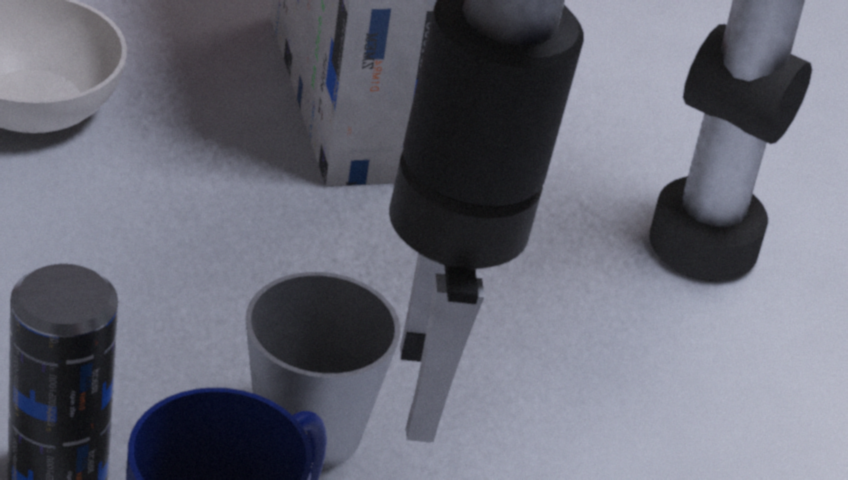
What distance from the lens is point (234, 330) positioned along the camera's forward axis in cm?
131.8

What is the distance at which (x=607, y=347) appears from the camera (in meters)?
1.349

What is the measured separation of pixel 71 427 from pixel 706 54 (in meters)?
0.439

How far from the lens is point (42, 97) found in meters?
1.456

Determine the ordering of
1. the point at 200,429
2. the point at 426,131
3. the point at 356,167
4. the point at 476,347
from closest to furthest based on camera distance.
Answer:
1. the point at 426,131
2. the point at 200,429
3. the point at 476,347
4. the point at 356,167

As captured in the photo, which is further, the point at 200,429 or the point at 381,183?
the point at 381,183

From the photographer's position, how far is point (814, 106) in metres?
1.566

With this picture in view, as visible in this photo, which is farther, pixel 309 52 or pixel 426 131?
pixel 309 52

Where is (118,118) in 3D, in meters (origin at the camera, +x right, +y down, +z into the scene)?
(-0.196, -0.078, 1.456)

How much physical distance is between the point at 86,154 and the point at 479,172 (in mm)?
520

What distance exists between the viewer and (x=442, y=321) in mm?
1005

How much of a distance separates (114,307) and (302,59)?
1.257 ft

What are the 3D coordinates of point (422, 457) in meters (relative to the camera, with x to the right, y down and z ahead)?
(-0.001, 0.121, 1.259)

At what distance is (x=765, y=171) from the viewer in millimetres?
1502

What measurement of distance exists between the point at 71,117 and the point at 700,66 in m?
0.387

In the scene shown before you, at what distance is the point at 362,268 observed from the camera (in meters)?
1.375

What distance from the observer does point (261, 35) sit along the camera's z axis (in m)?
1.546
